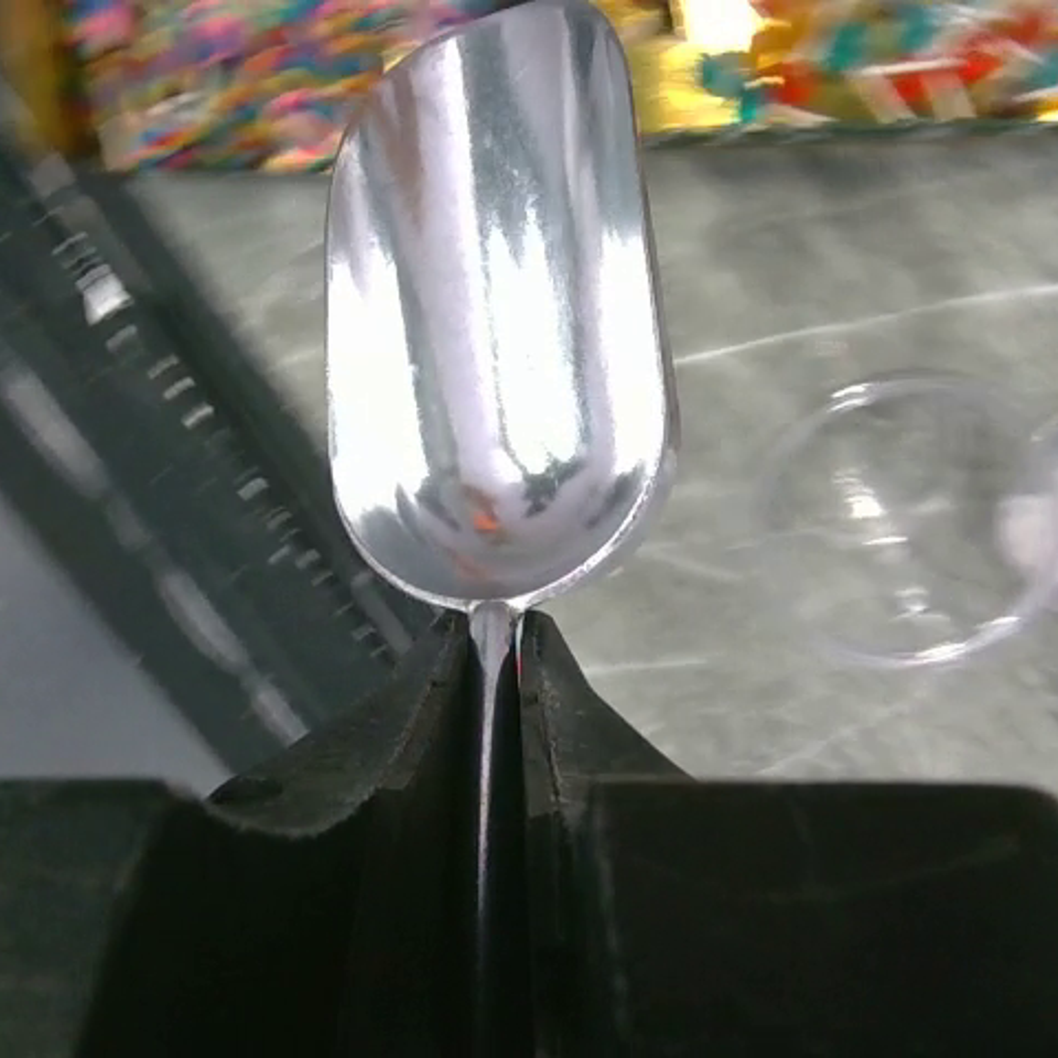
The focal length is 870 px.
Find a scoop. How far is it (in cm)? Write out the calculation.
Pixel: (501, 395)
Edge pixels: (361, 550), (653, 508)
Apparent size = sqrt((653 - 361)^2 + (550 - 508)^2) = 295 px
Real size: about 4.5 cm
Depth = focal length * real size / apparent size = 870 * 4.5 / 295 = 13.3 cm
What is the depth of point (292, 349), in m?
0.353
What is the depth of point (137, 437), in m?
0.379
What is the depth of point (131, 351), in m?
0.367
